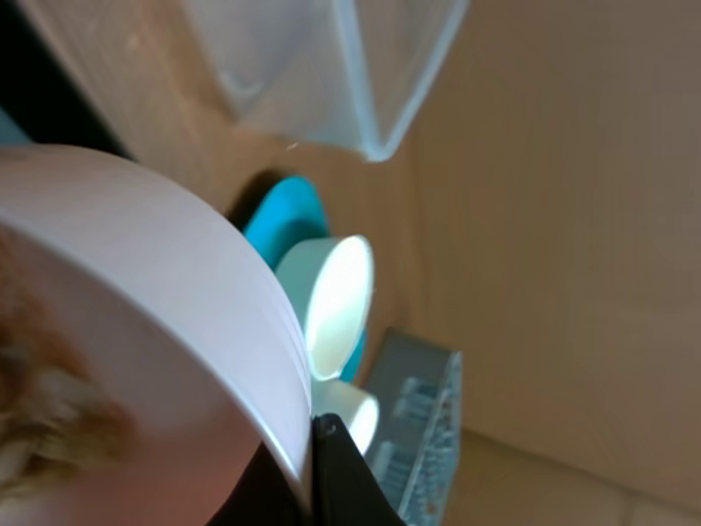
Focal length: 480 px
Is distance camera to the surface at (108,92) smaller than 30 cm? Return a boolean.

True

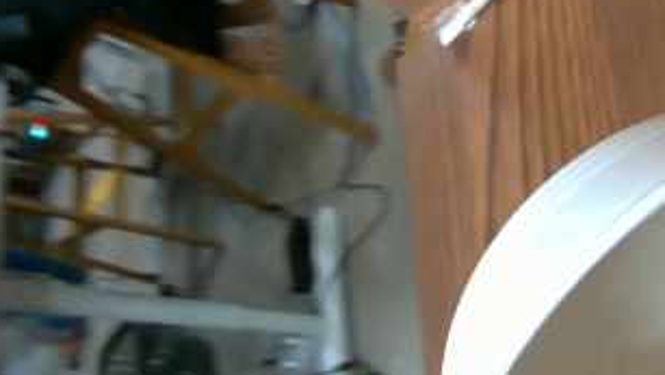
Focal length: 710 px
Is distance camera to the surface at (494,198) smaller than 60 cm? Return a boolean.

True

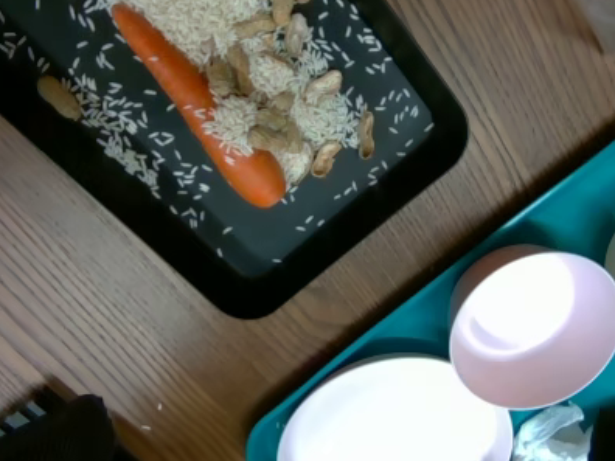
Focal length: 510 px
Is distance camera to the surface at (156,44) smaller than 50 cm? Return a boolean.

True

